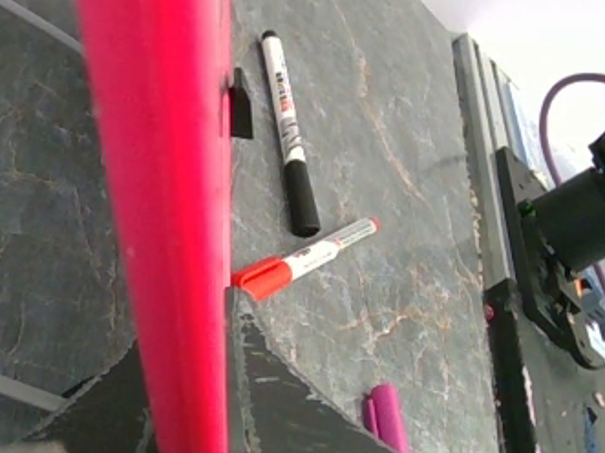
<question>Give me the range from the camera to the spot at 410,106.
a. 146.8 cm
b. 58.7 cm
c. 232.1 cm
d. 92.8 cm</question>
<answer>b</answer>
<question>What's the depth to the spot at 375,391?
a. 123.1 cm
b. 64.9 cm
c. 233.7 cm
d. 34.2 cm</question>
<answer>d</answer>
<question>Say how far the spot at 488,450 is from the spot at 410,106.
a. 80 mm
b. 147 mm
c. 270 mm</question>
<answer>c</answer>
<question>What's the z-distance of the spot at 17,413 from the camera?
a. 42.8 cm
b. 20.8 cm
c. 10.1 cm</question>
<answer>b</answer>
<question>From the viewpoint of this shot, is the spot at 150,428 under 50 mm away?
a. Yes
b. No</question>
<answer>b</answer>
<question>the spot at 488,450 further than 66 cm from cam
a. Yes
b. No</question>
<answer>b</answer>
